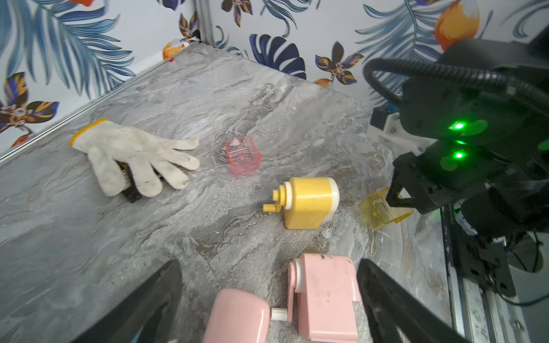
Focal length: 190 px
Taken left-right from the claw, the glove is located twenty-one centimetres to the left.
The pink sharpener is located fifteen centimetres from the end effector's fingertips.
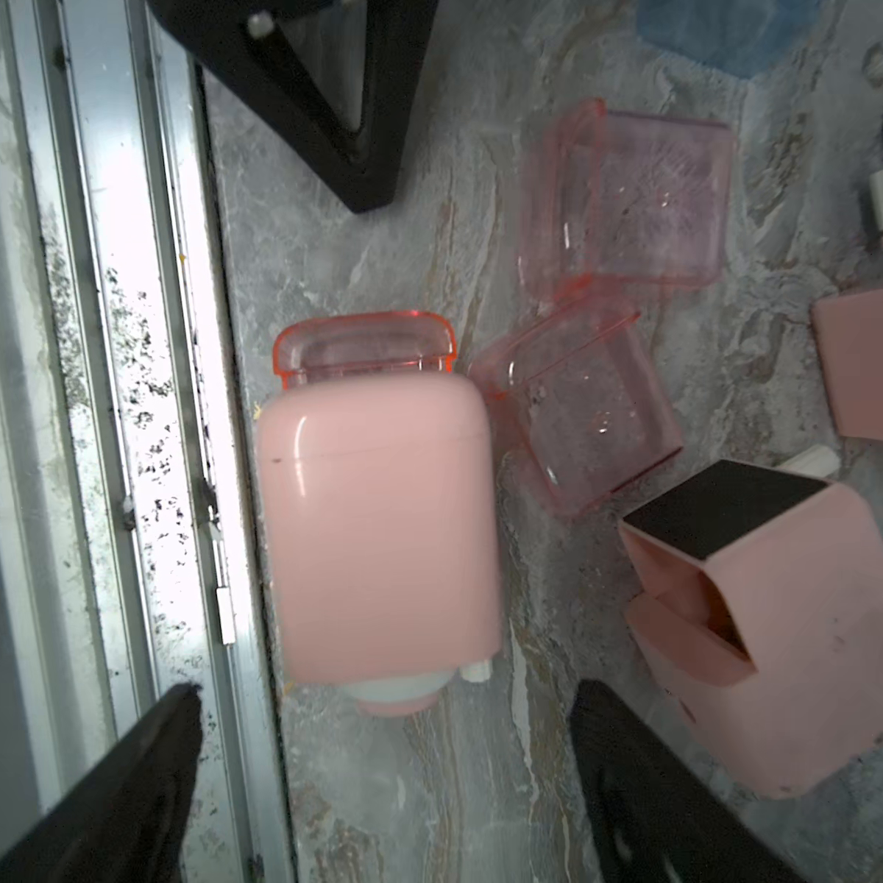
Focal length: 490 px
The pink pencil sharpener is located four centimetres from the end effector's fingertips.
